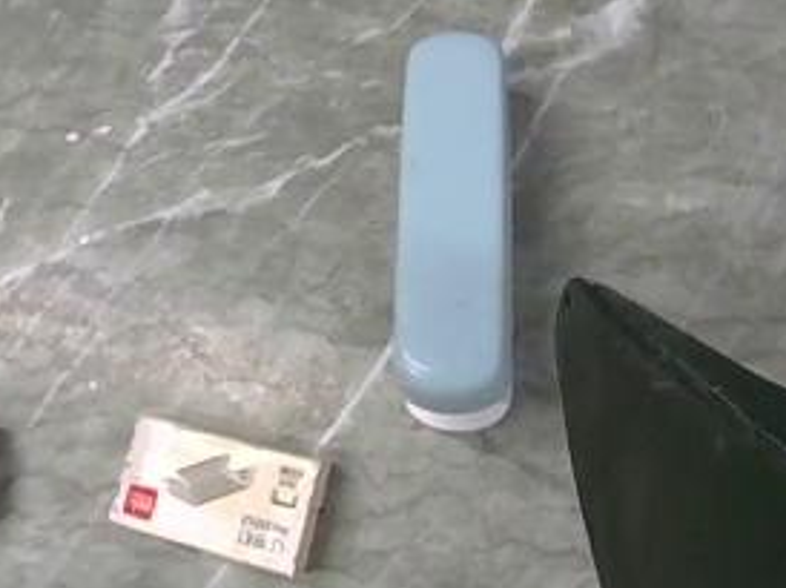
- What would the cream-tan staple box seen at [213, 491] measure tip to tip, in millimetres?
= 55
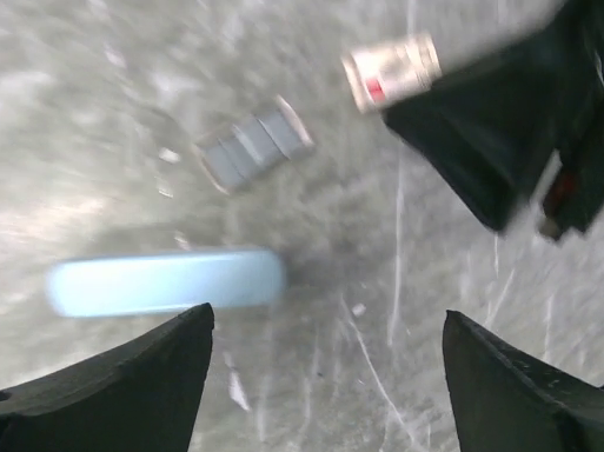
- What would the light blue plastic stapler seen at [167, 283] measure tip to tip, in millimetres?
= 107
